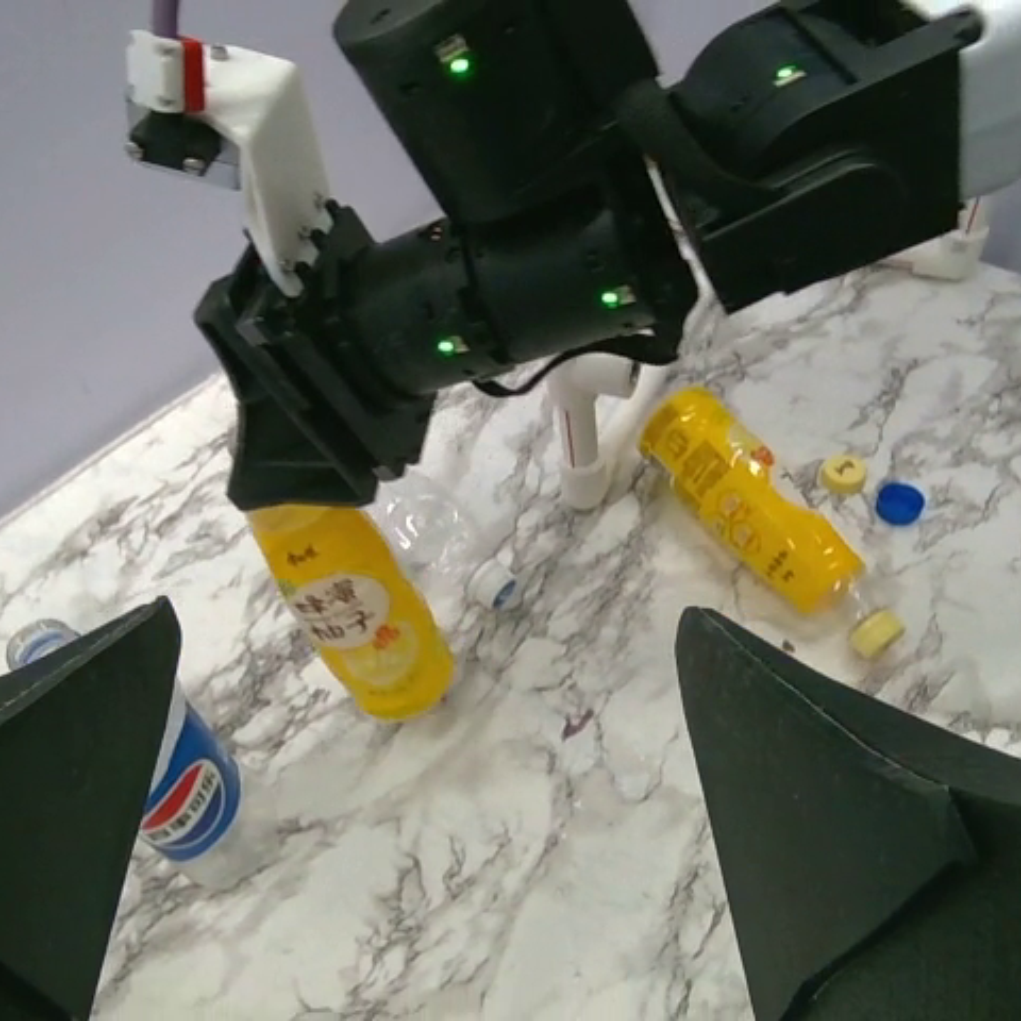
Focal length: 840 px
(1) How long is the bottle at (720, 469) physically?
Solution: 214mm.
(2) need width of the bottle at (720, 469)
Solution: 52mm.
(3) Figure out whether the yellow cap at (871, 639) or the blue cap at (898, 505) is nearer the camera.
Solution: The yellow cap.
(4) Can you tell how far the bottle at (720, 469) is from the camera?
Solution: 559mm.
